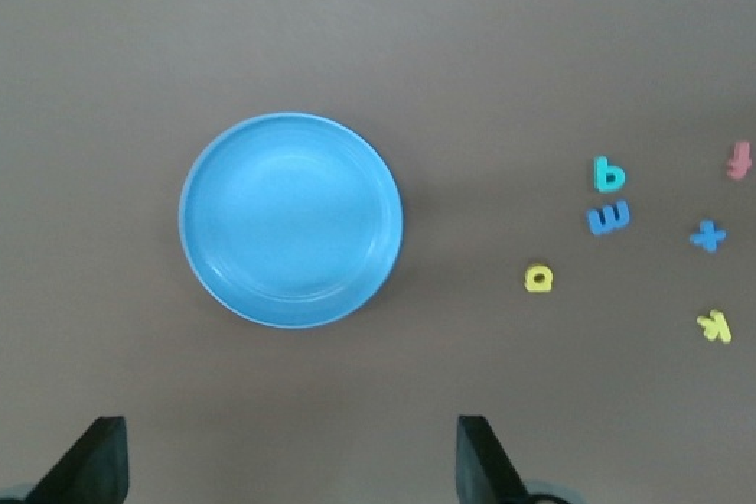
the blue plate seen at column 290, row 204 gripper-relative location	left: 1.0 inches, up: 1.7 inches, forward: 13.9 inches
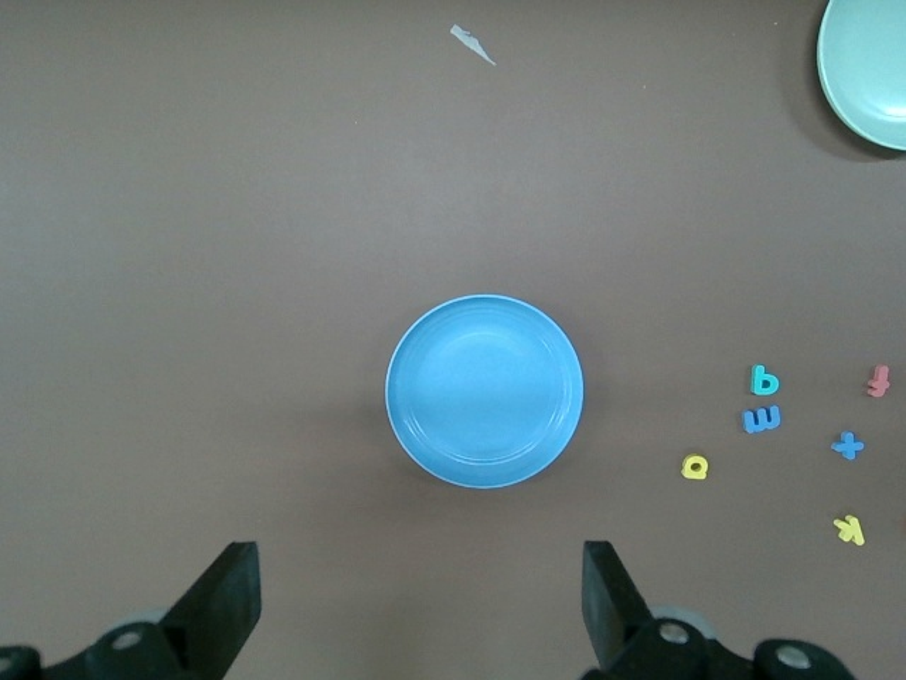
the blue plate seen at column 486, row 371 gripper-relative location	right: 1.5 inches, up: 0.0 inches, forward: 15.8 inches
